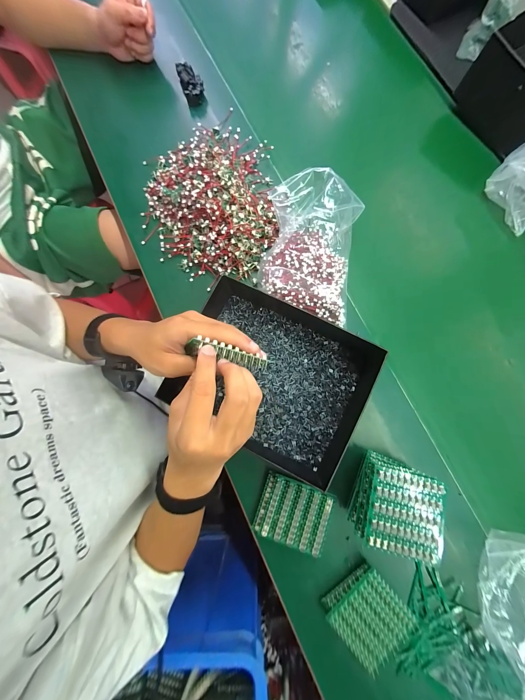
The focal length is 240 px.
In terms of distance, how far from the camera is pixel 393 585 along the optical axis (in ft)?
1.057

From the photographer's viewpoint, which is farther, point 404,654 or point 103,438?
point 404,654

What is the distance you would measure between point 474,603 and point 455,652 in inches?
2.50

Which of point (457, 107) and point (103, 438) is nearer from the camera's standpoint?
point (103, 438)

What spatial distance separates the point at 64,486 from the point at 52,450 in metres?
0.035

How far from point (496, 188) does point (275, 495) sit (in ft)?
2.102

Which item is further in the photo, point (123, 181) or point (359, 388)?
point (123, 181)

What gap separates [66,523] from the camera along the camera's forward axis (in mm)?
205

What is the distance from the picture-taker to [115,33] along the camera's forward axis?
45.4 centimetres

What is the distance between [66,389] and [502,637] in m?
0.567

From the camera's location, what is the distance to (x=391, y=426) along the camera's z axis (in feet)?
1.243

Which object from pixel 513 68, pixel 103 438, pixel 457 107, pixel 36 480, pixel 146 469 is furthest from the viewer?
pixel 457 107

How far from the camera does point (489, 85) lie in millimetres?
422

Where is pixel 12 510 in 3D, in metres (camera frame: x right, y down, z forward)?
(-0.186, 0.119, 0.179)

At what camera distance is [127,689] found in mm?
482

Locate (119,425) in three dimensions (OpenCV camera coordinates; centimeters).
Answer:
(-18.7, 9.8, 31.6)

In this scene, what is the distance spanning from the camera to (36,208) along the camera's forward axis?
0.553m

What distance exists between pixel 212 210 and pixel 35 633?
1.551 ft

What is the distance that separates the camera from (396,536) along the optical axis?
27.4 cm

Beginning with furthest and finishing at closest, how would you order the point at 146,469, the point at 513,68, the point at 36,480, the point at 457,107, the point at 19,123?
the point at 19,123
the point at 457,107
the point at 513,68
the point at 146,469
the point at 36,480

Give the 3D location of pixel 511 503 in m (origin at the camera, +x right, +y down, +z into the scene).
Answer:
(0.446, 0.275, 0.433)

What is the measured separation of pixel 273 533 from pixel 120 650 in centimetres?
18.3

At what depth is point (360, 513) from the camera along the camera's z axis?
11.70 inches
